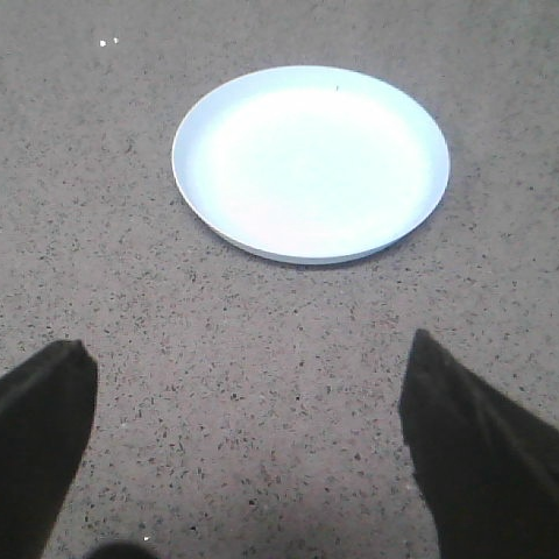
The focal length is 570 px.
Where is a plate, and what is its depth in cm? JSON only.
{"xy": [308, 163], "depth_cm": 40.2}
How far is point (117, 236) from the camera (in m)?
0.363
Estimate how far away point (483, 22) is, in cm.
50.3
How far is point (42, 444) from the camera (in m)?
0.090
